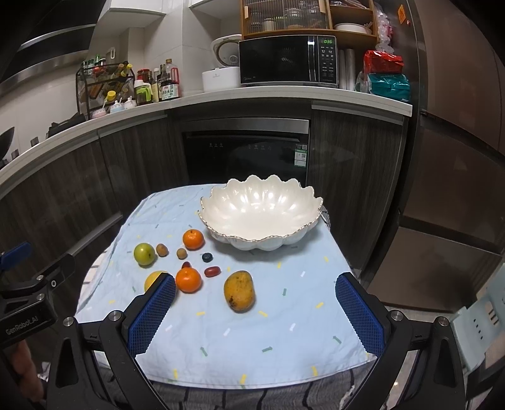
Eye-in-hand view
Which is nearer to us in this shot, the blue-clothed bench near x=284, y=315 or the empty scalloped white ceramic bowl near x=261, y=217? blue-clothed bench
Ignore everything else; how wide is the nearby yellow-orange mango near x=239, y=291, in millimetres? 47
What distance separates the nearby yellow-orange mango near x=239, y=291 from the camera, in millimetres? 278
